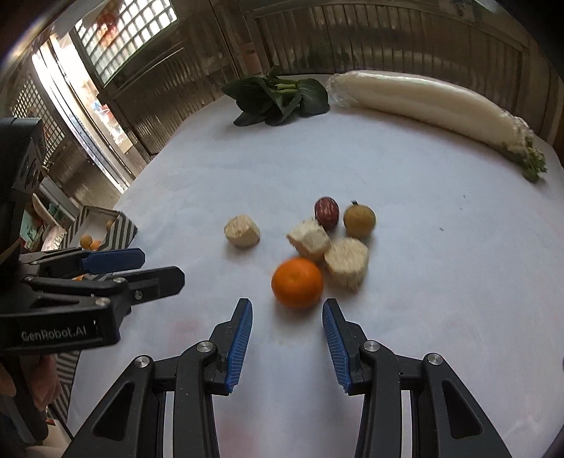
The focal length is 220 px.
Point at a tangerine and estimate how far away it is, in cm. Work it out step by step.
Pixel: (297, 282)
Opposite edges: (295, 309), (299, 257)
Size in the image = √((299 − 295)² + (309 − 257)²) = 52 px
True size ≈ 3.2 cm
Distance = focal length × true size ÷ size in the image = 220 × 3.2 ÷ 52 = 13.5 cm
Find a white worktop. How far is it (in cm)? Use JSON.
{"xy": [441, 282], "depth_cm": 12.1}
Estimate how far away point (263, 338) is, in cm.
13.5
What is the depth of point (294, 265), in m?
0.13
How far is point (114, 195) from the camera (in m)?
1.50
